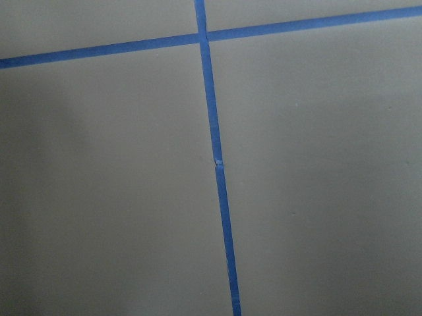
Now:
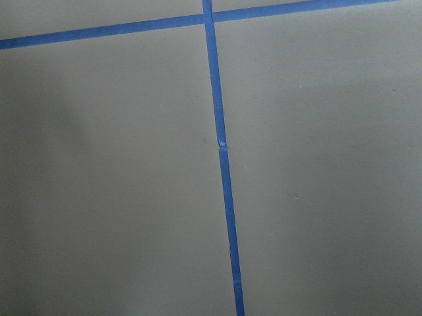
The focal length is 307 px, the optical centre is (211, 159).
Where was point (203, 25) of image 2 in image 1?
[198, 44]
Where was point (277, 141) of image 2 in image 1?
[274, 159]
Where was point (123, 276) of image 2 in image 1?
[121, 294]
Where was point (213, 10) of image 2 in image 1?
[208, 30]
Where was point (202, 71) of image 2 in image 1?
[197, 90]
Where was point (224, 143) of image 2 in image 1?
[220, 161]
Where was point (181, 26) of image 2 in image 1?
[176, 45]
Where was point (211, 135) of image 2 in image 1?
[207, 153]
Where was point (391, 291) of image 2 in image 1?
[388, 306]
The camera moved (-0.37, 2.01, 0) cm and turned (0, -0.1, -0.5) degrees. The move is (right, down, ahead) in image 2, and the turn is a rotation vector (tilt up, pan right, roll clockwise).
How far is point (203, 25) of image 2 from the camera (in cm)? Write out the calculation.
Same point in image 1: (198, 44)
Lens distortion: small
Without the rotation = (198, 44) rotated by (0, 0.1, 0.5) degrees = (200, 44)
Parallax in y = 44 - 25 = 19 px
Pixels from centre = 44 - 159 = -115 px
Depth = (focal length × move down - pixels from centre × move ahead) / parallax = (307 × 2.01 - (-115) × 0) / 19 = (617.07 - 0) / 19 = 617.07 / 19 = 32.5 cm
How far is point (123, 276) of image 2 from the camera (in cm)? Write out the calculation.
Same point in image 1: (121, 294)
Lens distortion: small
Without the rotation = (121, 294) rotated by (0, 0.1, 0.5) degrees = (120, 293)
Parallax in y = 293 - 276 = 17 px
Pixels from centre = 293 - 159 = 134 px
Depth = (focal length × move down - pixels from centre × move ahead) / parallax = (307 × 2.01 - 134 × 0) / 17 = (617.07 - 0) / 17 = 617.07 / 17 = 36.3 cm
